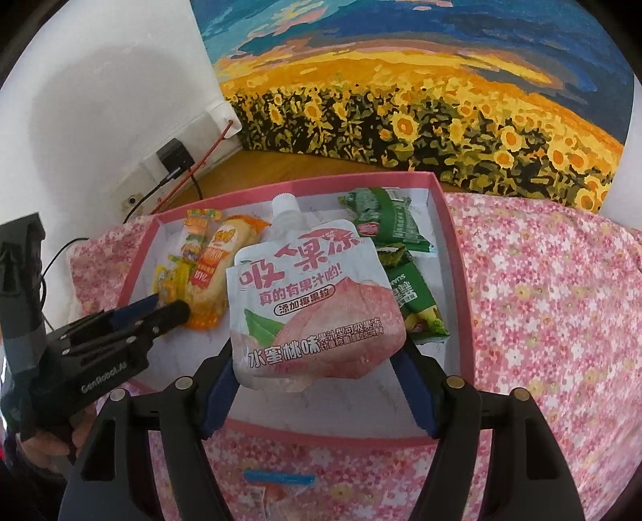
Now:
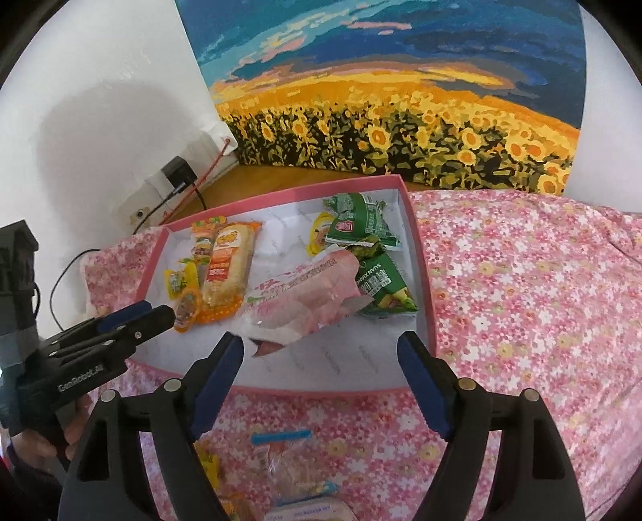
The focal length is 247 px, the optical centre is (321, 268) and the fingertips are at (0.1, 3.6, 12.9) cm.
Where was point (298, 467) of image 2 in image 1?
[297, 512]
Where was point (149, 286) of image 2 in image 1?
[135, 283]
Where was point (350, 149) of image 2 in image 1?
[370, 138]
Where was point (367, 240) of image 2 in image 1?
[392, 245]
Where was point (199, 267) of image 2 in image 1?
[191, 266]
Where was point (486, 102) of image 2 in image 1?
[531, 100]
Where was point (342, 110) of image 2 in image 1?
[364, 93]
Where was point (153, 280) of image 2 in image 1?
[140, 277]
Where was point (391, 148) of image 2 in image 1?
[419, 140]
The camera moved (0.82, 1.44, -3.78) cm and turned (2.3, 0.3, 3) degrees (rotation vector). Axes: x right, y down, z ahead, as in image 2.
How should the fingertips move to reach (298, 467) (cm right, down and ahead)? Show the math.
Same point in image 1: (297, 512)
Lens distortion: too large to triangulate
Depth by eye ≈ 12.7 cm
Right of the camera ≈ -1.6 cm
Down from the camera ≈ 13.5 cm
From the fingertips = (right, down, depth) - fingertips = (-1.6, 13.5, 12.7) - (0.1, 3.6, 12.9) = (-1.7, 9.9, -0.2) cm
Between the fingers? no
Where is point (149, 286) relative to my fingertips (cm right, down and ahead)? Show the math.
Same point in image 1: (135, 283)
Lens distortion: too large to triangulate
Depth by eye ≈ 23.5 cm
Right of the camera ≈ -20.0 cm
Down from the camera ≈ 2.1 cm
From the fingertips = (right, down, depth) - fingertips = (-20.0, 2.1, 23.5) - (0.1, 3.6, 12.9) = (-20.1, -1.5, 10.6) cm
Between the fingers? no
